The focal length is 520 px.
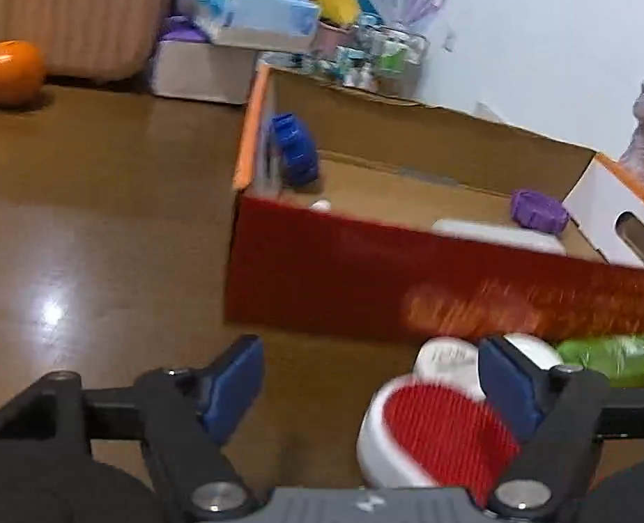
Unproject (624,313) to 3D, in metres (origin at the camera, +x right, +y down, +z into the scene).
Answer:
(0.170, 0.033, 0.259)

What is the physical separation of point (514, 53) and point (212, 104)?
1.204m

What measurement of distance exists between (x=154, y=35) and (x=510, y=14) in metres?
1.331

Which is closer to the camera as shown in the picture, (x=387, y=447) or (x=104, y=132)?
(x=387, y=447)

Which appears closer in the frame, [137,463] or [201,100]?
[137,463]

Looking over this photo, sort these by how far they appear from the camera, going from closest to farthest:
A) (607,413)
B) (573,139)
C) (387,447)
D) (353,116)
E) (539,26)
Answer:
(607,413), (387,447), (353,116), (573,139), (539,26)

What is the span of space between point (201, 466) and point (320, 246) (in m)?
0.156

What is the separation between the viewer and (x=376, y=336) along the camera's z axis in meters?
0.256

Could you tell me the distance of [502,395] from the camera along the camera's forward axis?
0.392 feet

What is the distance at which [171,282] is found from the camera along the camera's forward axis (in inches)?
10.19

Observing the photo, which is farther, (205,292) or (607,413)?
(205,292)

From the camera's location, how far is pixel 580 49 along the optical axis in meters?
1.091

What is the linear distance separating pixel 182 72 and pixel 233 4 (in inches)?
3.42

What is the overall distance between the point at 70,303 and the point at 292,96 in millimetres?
249

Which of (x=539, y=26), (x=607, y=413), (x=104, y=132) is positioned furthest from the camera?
(x=539, y=26)

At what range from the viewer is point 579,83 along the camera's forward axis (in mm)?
1095

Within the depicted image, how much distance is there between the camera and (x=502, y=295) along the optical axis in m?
0.244

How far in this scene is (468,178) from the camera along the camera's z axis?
1.471ft

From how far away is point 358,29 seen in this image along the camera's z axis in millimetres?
2105

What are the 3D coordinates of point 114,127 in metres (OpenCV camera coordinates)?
(-0.171, -0.105, 0.391)

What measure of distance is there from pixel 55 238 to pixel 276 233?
0.447ft

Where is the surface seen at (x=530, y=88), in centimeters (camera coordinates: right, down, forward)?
(56.8, -47.4, 129.3)

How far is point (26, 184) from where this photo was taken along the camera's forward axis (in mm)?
294
